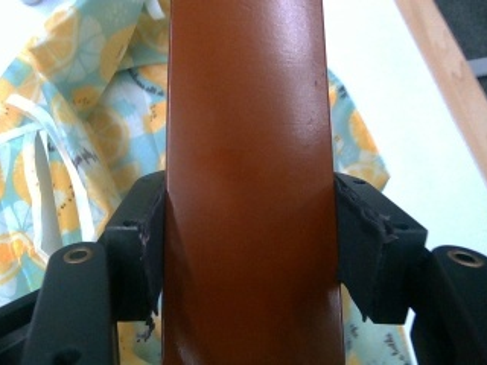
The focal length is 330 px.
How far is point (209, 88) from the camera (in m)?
0.096
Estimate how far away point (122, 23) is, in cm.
19.4
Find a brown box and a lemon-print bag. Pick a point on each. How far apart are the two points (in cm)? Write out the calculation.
Brown box: at (247, 183), depth ≈ 9.2 cm
Lemon-print bag: at (44, 189), depth ≈ 20.7 cm
Difference in the image plane ≈ 11.6 cm
Depth difference = 20.7 − 9.2 = 11.5 cm
Straight-line distance = √(difference in the image plane² + depth difference²) = √(11.6² + 11.5²) = 16.3 cm
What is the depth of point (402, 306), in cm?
7.4
